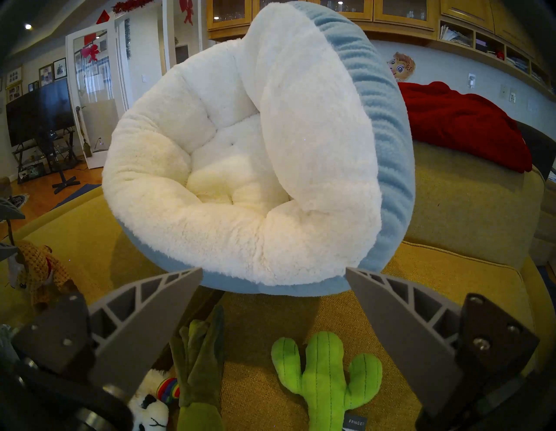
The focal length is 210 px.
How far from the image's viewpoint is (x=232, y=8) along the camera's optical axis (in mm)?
1370

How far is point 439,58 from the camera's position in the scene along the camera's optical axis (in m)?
1.24

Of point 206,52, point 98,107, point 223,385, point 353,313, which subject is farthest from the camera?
point 98,107

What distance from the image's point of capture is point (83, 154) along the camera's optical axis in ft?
9.98

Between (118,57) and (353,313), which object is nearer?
(353,313)

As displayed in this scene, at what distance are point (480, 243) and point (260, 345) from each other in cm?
47.1

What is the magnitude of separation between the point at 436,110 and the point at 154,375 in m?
0.67

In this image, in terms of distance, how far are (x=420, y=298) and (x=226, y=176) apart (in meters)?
0.38

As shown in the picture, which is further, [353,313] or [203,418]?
[353,313]

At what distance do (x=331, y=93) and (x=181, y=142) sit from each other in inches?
14.04

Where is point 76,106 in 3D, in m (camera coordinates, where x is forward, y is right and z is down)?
(2.373, -2.782, -1.510)

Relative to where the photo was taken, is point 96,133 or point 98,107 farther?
point 96,133

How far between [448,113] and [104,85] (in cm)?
378.8

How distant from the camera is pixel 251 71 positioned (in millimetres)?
362

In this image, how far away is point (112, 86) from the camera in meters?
2.45

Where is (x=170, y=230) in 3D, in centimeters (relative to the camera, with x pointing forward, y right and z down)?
(23.0, -11.6, 1.8)

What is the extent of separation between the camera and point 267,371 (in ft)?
0.69

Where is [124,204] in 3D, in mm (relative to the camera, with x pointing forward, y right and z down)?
(261, -197, -12)

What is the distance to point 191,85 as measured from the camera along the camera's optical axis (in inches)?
15.56

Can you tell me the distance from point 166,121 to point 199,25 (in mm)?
1902

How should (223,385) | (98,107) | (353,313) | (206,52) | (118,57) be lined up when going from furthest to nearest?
(98,107)
(118,57)
(206,52)
(353,313)
(223,385)

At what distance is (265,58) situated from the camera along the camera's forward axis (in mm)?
237

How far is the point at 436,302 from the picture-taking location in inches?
2.52
